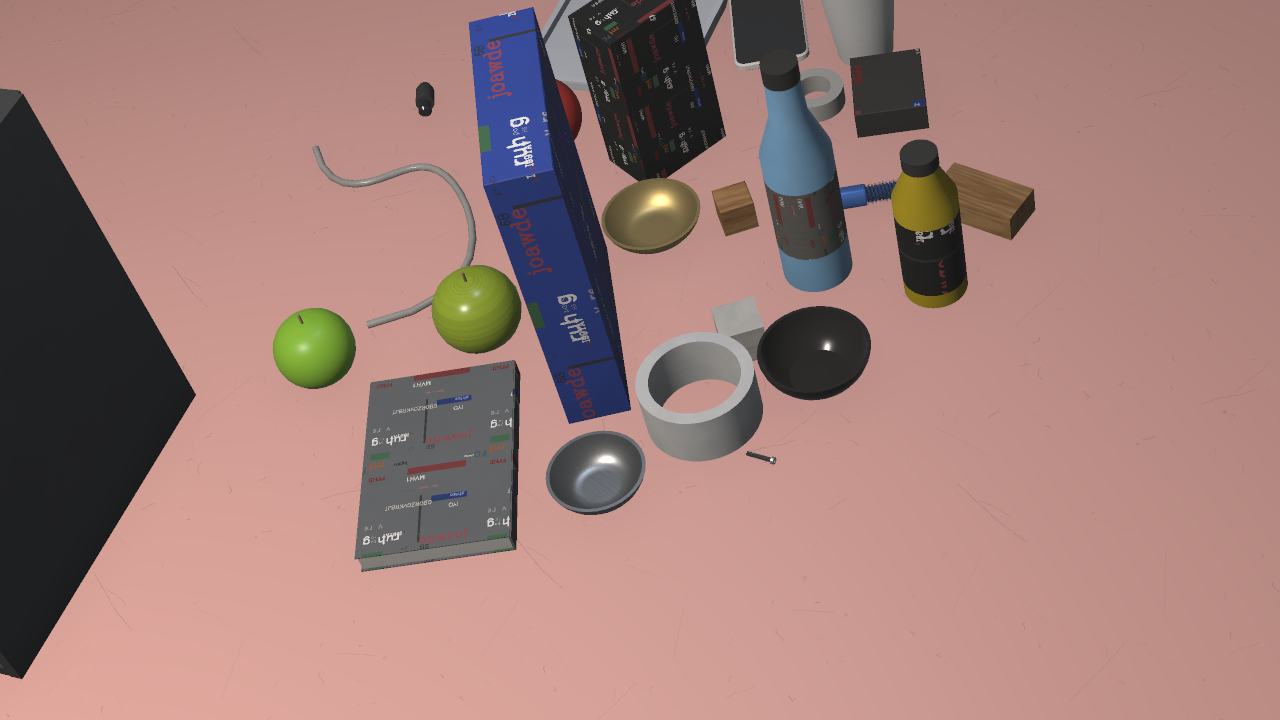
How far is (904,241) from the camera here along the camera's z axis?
5.164ft

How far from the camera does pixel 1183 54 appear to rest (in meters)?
1.760

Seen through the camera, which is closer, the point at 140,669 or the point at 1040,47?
the point at 140,669

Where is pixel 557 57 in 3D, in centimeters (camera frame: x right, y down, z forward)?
(-8.2, -30.1, 193.5)

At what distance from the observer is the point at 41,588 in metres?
1.563

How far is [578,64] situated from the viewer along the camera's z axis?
192.1 cm

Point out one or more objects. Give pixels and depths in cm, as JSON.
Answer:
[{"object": "bottle", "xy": [928, 228], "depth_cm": 155.0}]

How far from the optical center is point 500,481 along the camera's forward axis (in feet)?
5.139

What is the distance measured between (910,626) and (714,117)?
0.571 m

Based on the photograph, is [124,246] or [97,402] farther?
[124,246]

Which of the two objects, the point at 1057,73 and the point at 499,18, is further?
the point at 1057,73

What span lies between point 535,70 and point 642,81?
23.3 centimetres

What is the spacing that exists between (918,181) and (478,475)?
1.390 ft

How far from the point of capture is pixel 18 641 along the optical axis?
1545mm

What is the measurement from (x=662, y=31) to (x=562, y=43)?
27.9cm

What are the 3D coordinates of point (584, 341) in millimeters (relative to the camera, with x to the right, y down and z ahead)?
(-44, -15, 1545)

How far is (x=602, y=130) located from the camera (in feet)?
5.876

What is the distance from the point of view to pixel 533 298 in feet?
4.933
